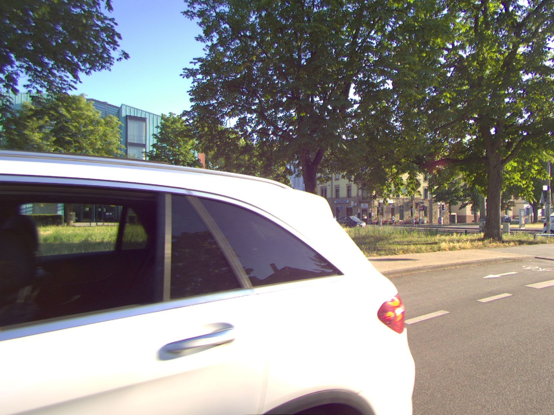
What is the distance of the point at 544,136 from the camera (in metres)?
14.2

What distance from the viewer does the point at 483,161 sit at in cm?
1528

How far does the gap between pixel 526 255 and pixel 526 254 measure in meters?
0.31

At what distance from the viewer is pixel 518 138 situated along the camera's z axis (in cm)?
1464

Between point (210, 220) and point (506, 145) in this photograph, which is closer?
point (210, 220)

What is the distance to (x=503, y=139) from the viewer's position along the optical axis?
1653 cm

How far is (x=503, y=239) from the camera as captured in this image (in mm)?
14585

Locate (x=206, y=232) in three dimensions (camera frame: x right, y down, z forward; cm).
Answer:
(-56, 19, 268)

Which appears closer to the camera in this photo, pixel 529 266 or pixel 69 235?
pixel 69 235

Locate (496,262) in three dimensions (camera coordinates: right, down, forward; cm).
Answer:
(586, 142, 898)

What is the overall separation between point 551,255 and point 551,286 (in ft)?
17.9

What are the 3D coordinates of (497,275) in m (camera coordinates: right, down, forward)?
(4.78, 1.42, 7.28)

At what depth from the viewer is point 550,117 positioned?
12971 mm

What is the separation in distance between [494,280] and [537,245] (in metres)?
8.73

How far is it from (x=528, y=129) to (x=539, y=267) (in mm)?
8729

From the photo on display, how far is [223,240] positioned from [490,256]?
10105mm

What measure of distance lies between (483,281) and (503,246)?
7530 mm

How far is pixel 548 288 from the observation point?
6.16m

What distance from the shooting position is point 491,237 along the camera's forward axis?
47.8 feet

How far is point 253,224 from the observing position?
182cm

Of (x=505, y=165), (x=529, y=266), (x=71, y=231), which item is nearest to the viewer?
(x=71, y=231)

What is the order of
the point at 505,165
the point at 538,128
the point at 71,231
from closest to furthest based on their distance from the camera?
the point at 71,231 < the point at 538,128 < the point at 505,165
